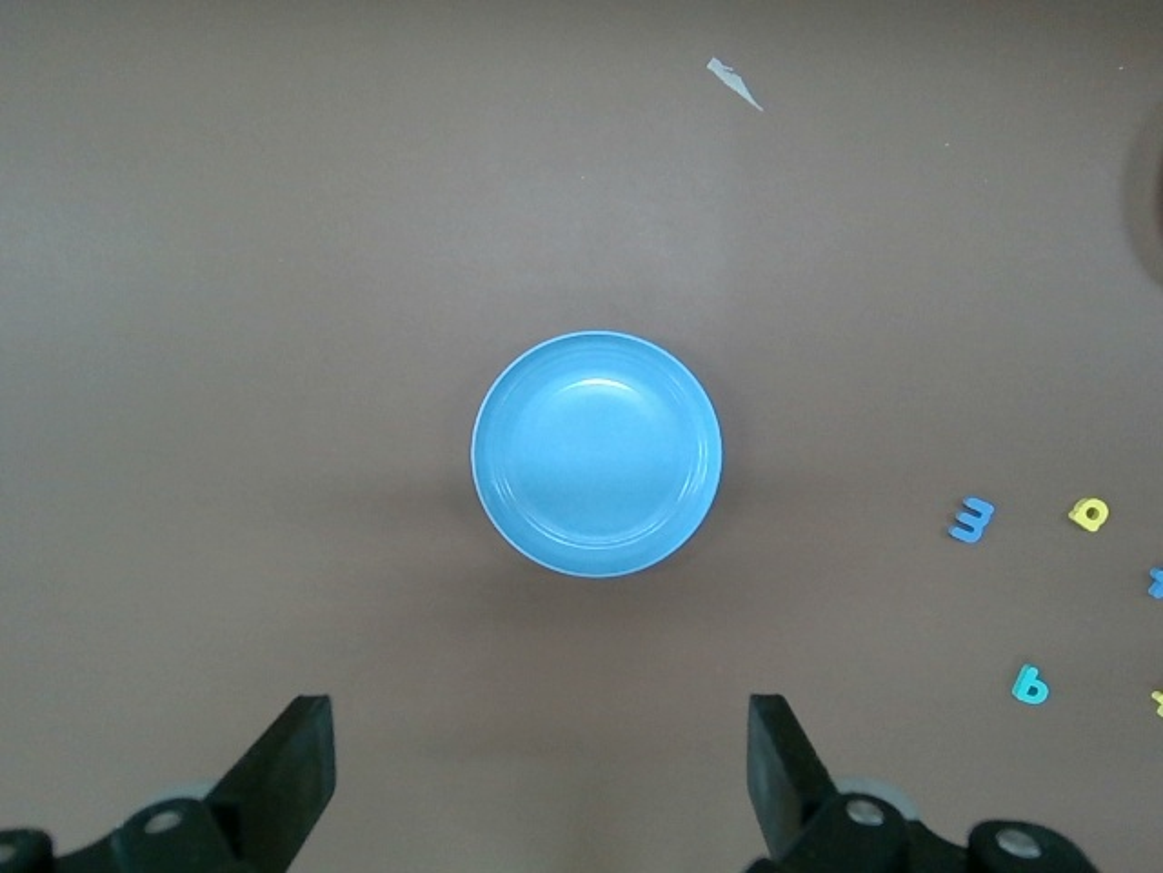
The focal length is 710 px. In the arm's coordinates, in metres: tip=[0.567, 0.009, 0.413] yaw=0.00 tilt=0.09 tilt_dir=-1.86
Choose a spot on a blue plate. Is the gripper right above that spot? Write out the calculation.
Blue plate: at (595, 435)
Going straight down, the gripper lands at: (587, 432)
Gap right in the picture ~ 0.006 m
Gap up in the picture ~ -0.002 m
Picture right, in the arm's axes = (cos(yaw), sin(yaw)) = (cos(0.00), sin(0.00)) = (1.000, 0.000)
Picture up, in the arm's axes = (-sin(yaw), cos(yaw)) = (0.000, 1.000)
Move = gap right * picture right + gap up * picture up = 0.006 * (1.000, 0.000) + (-0.002) * (0.000, 1.000) = (0.006, -0.002) m
Goal = tip + move = (0.567, 0.009) + (0.006, -0.002) = (0.573, 0.007) m
Distance to move = sqrt(0.006**2 + (-0.002)**2) = 0.006 m
Lined up (within 0.02 m)? 0.006 < 0.02, so yes
